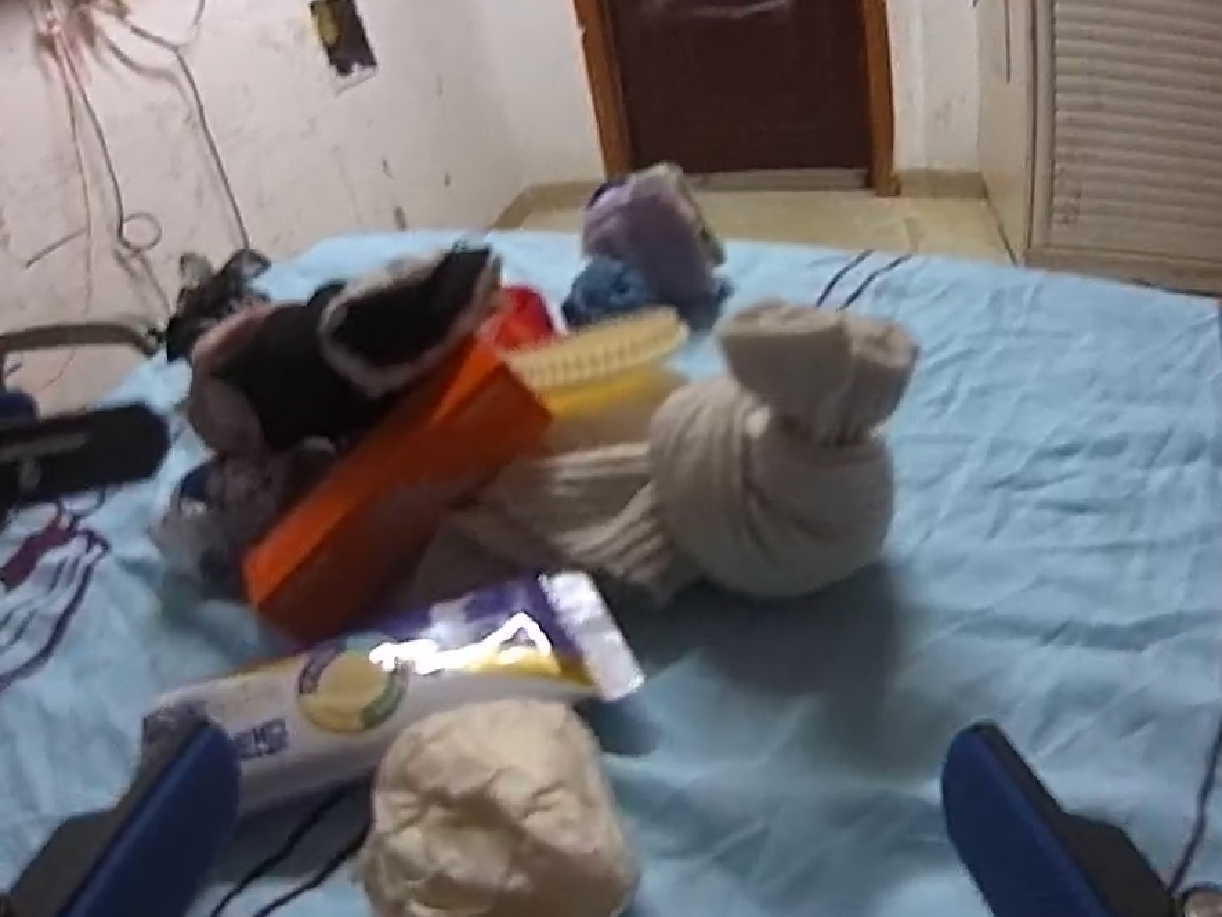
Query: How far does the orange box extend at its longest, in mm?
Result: 91
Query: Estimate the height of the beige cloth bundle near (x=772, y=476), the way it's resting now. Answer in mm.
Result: 71
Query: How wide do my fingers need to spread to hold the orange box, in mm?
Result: 32
